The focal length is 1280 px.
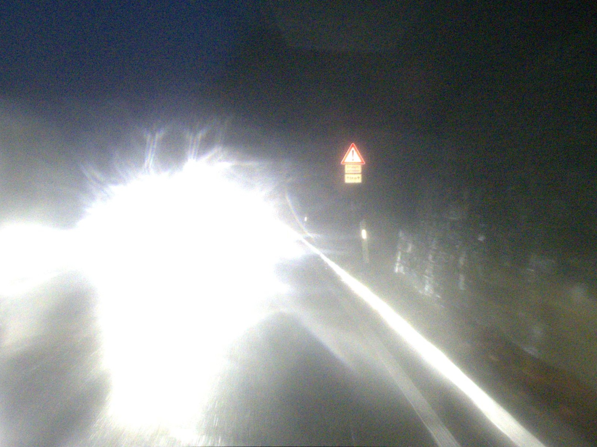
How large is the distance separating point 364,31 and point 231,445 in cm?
3697

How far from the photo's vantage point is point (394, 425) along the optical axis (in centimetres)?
891

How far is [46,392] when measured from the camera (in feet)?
33.2

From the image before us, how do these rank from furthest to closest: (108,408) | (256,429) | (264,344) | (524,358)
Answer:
(264,344) → (524,358) → (108,408) → (256,429)

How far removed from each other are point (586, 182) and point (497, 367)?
68.7 inches

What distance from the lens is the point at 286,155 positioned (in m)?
44.4

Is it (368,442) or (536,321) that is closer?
(368,442)

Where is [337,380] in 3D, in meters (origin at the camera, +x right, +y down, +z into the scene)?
(0.33, 1.31, 10.75)

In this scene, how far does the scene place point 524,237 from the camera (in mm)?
12614

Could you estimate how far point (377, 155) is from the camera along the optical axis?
1754 inches

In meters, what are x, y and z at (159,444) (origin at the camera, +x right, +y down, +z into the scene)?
(-0.87, 1.38, 8.00)

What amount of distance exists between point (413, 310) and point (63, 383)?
249 inches

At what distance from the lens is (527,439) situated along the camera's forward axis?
7925 mm

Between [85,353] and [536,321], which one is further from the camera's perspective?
[85,353]

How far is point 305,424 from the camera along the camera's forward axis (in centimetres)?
872

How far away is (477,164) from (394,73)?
28517 millimetres

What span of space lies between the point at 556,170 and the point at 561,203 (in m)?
0.39

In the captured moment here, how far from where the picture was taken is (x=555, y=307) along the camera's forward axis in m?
10.9

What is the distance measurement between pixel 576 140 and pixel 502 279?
2995 mm

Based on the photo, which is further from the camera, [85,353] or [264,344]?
[264,344]

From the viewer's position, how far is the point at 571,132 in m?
11.0

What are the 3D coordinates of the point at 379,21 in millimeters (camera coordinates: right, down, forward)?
(2432, -6069, 38557)

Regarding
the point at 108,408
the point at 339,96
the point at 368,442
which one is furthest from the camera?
the point at 339,96
